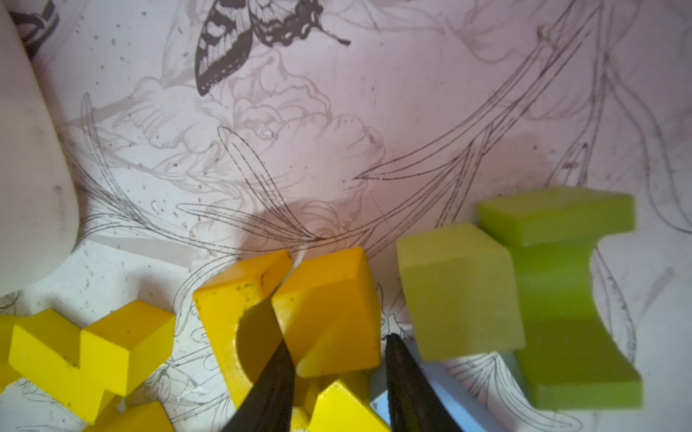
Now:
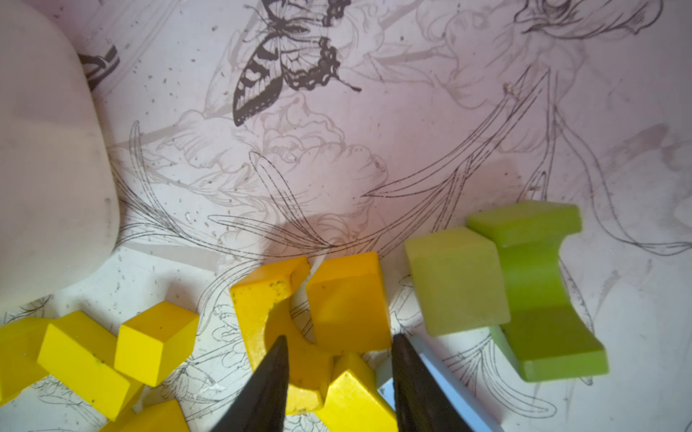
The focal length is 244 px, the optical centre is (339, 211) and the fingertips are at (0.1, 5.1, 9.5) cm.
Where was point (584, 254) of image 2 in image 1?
[631, 246]
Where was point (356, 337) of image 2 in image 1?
[338, 353]
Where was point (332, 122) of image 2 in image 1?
[315, 86]
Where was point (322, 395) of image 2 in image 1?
[306, 411]
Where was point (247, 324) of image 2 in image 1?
[216, 334]
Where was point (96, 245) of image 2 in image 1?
[48, 240]
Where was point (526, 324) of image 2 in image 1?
[544, 341]
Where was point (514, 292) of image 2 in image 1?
[533, 301]
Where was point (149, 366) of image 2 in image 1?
[116, 374]
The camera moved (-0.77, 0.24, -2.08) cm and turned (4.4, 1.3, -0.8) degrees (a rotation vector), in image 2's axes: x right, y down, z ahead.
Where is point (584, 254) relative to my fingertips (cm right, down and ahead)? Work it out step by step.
In image 1: (631, 246)
Lens distortion: small
With the camera's turn undone = (631, 246) rotated by (-4.4, -1.3, 0.8) degrees = (621, 268)
Shift in x = 621 - 584 = 37 px
Pixels from centre = 621 - 339 = 282 px
Depth = (focal length * move right - pixels from centre * move ahead) / shift = (244 * (-0.77) - 282 * (-2.08)) / 37 = (-187.88 - (-586.56)) / 37 = 398.68 / 37 = 10.8 cm
Right of the camera = (x - centre x) * depth / focal length = (584 - 339) * 10.8 / 244 = 10.8 cm
Down from the camera = (y - centre y) * depth / focal length = (254 - 211) * 10.8 / 244 = 1.9 cm
Offset = (right, down, depth) - fingertips = (10.8, 1.9, 10.8) - (0.1, 5.1, 9.5) = (10.7, -3.2, 1.3) cm
Between the fingers? no
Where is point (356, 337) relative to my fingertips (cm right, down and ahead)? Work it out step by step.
In image 1: (338, 353)
Lens distortion: small
With the camera's turn undone = (338, 353) rotated by (-4.4, -1.3, 0.8) degrees = (330, 379)
Shift in y = 379 - 337 = 42 px
Pixels from centre = 379 - 211 = 168 px
Depth = (focal length * move down - pixels from centre * move ahead) / shift = (244 * 0.24 - 168 * (-2.08)) / 42 = (58.56 - (-349.44)) / 42 = 408 / 42 = 9.7 cm
Right of the camera ≈ 0.7 cm
Down from the camera ≈ 4.7 cm
Offset = (right, down, depth) - fingertips = (0.7, 4.7, 9.7) - (0.1, 5.1, 9.5) = (0.6, -0.4, 0.2) cm
Between the fingers? yes
